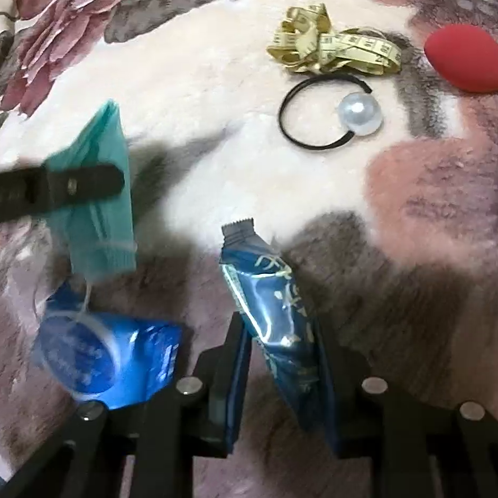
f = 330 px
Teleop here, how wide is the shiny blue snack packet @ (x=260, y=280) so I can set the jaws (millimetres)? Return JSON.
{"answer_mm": 19}

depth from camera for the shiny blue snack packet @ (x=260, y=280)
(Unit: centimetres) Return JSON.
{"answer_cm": 10.5}

